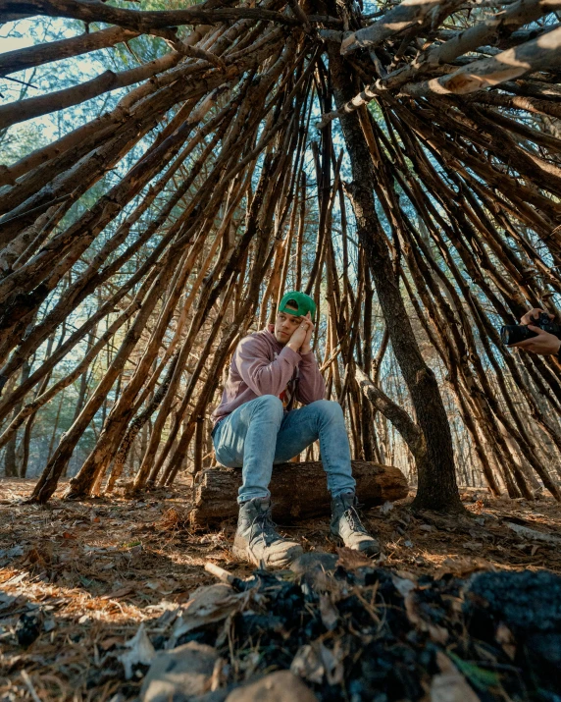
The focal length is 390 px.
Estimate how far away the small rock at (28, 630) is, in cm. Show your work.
Edge pixels: (26, 612), (26, 647)
True size ≈ 8.2 cm
Apparent size = 647 - 612 = 35 px
Distance from the camera = focal length × true size / apparent size = 390 × 8.2 / 35 = 91.4 cm
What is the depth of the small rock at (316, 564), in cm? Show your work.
Edge pixels: (289, 565), (337, 559)
True size ≈ 15.9 cm
Apparent size = √((337 - 289)² + (565 - 559)²) = 48 px
Distance from the camera = focal length × true size / apparent size = 390 × 15.9 / 48 = 129.2 cm
